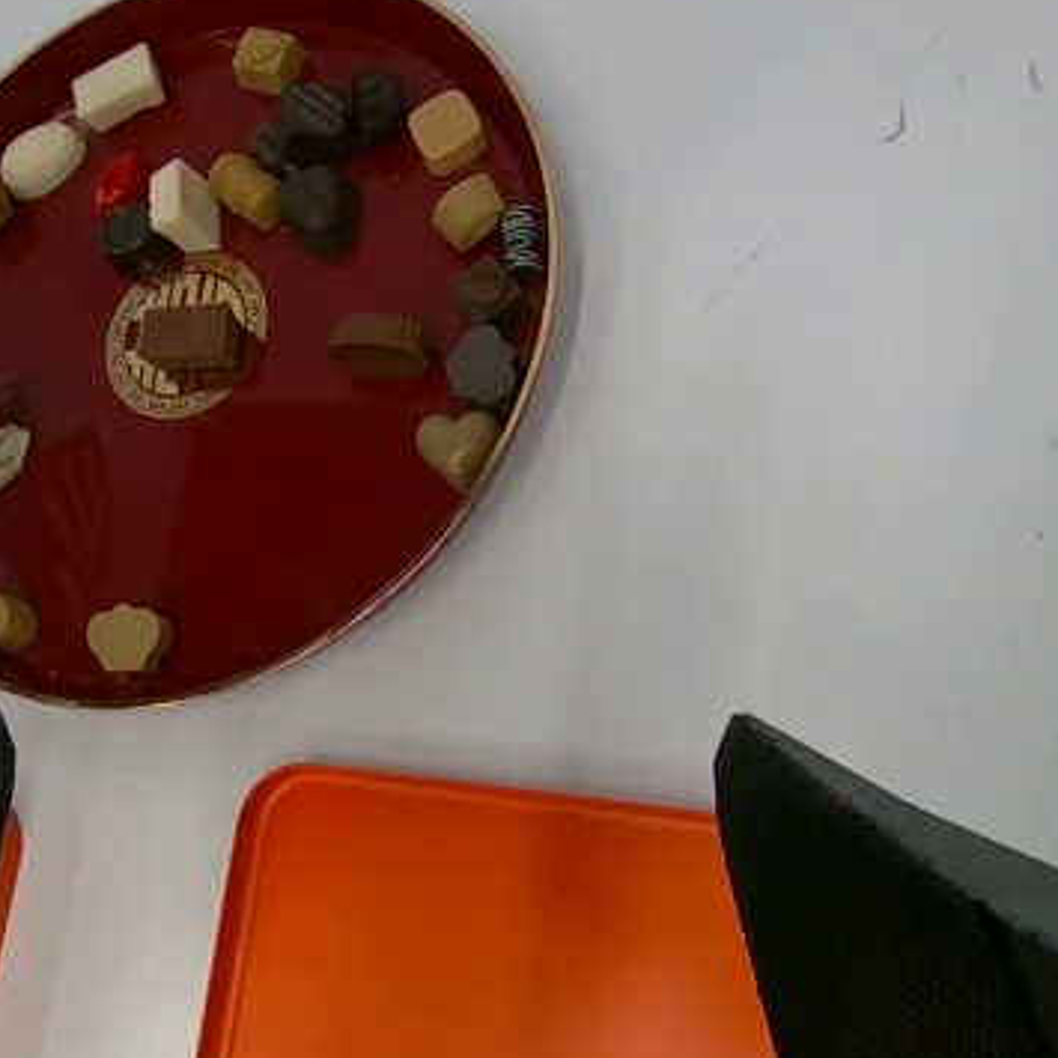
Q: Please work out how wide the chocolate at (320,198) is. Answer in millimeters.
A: About 27 mm.
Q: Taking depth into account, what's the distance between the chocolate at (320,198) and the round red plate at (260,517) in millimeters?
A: About 119 mm.
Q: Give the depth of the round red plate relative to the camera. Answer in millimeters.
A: About 419 mm.
